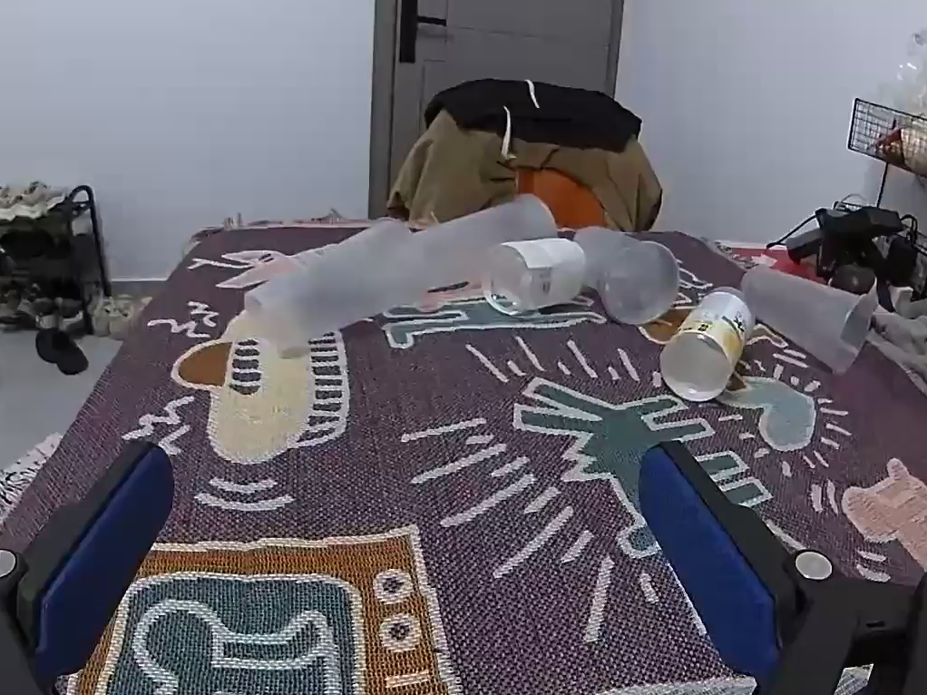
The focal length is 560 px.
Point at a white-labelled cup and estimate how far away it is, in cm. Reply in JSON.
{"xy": [534, 269], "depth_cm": 50.2}
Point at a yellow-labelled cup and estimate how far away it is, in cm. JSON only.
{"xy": [707, 347], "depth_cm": 38.8}
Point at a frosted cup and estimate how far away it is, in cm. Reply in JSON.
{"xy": [811, 310], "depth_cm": 45.1}
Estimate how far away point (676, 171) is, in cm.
151.8
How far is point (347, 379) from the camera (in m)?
0.425
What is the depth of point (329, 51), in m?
1.702
